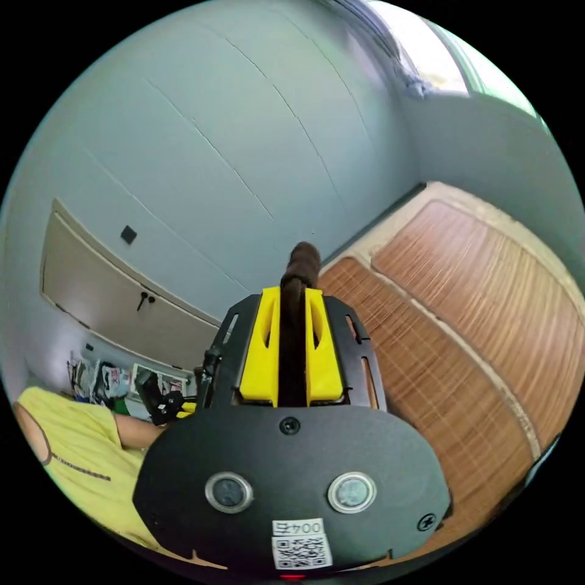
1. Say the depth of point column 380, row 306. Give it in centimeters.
It's roughly 51 cm from the lens.
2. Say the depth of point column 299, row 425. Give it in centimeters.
It's roughly 5 cm from the lens.
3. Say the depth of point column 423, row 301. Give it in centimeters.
It's roughly 43 cm from the lens.
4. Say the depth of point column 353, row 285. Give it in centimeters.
It's roughly 59 cm from the lens.
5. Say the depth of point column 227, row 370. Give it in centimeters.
It's roughly 7 cm from the lens.
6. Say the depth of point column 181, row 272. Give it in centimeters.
It's roughly 95 cm from the lens.
